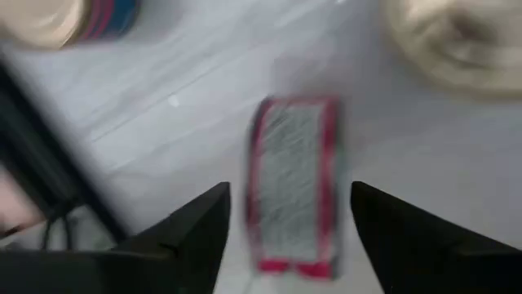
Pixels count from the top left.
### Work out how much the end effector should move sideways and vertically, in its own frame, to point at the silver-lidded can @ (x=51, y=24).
12.1 cm left and 7.0 cm up

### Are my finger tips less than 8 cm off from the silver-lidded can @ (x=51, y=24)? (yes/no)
No

